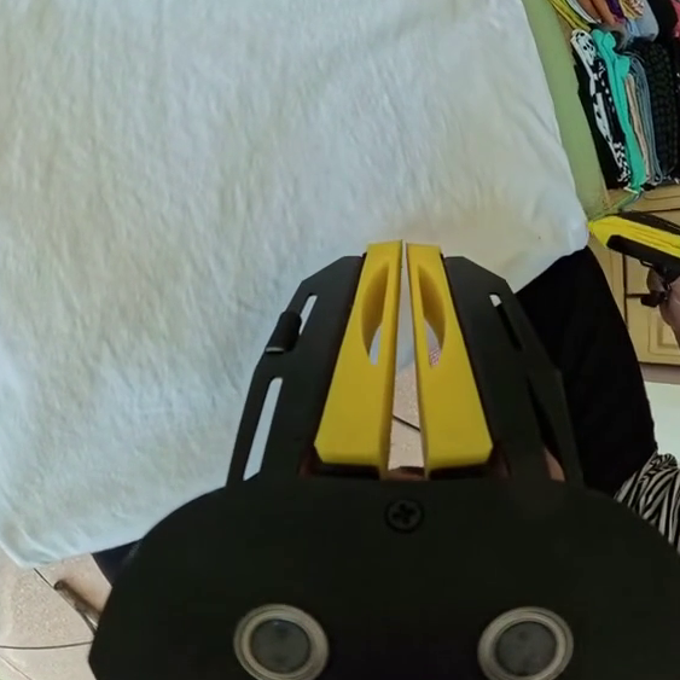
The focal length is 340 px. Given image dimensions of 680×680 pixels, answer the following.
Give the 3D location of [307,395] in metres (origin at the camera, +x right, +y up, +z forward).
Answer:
(-0.008, -0.013, 0.079)

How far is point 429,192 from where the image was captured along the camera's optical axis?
0.254 metres

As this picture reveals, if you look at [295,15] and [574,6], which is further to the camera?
[574,6]

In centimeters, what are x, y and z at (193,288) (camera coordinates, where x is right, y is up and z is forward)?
(-7.8, 2.4, 17.2)

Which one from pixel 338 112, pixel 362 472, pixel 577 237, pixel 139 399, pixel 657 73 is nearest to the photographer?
pixel 362 472

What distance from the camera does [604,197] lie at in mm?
544

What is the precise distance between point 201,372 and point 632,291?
1.954 meters

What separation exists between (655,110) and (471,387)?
1.288 metres

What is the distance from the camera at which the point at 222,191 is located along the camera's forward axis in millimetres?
174

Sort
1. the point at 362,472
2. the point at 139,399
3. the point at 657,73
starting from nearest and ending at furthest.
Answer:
1. the point at 362,472
2. the point at 139,399
3. the point at 657,73

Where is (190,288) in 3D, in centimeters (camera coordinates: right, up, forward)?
(-7.9, 2.4, 17.2)

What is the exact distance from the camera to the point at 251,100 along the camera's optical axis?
17.2 cm

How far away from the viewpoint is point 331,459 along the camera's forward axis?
0.071 metres

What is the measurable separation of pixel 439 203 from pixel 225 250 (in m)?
0.180

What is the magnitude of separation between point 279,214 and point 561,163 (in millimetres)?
413

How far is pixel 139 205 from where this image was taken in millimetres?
152

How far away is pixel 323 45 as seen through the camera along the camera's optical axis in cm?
18.6

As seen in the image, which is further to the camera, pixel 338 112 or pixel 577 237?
pixel 577 237

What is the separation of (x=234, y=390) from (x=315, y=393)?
0.123 metres

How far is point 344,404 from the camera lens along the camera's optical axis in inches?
3.04

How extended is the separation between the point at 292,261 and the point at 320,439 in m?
0.148

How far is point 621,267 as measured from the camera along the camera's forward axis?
132.6cm
